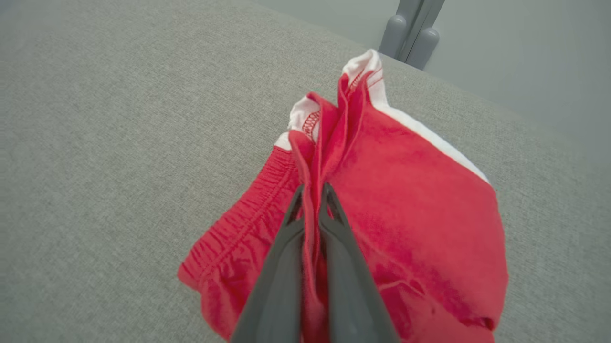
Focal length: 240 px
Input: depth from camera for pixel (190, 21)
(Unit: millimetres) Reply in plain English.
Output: Measured from the camera, pixel (190, 21) is 264 millimetres away.
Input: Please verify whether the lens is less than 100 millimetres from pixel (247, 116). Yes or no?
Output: no
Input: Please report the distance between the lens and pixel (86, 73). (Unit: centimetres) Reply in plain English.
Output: The distance between the lens and pixel (86, 73) is 22.7 centimetres.
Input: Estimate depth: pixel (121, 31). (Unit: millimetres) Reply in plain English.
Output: Pixel (121, 31) is at a depth of 255 millimetres.
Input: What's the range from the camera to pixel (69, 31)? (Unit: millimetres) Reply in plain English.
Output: The camera sees pixel (69, 31) at a depth of 258 millimetres.
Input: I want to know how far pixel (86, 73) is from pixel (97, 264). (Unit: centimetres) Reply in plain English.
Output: Pixel (97, 264) lies at a distance from pixel (86, 73) of about 19.2 centimetres.
